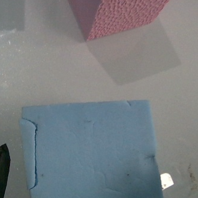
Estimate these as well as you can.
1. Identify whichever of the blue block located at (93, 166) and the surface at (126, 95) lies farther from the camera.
The surface at (126, 95).
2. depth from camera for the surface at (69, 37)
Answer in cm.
18.3 centimetres.
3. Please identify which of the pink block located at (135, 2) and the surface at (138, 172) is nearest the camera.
The surface at (138, 172).
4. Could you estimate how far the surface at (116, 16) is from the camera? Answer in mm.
162 millimetres.
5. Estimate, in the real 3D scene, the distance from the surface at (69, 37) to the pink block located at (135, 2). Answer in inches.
2.2 inches.
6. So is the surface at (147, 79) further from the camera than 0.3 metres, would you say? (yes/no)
No.
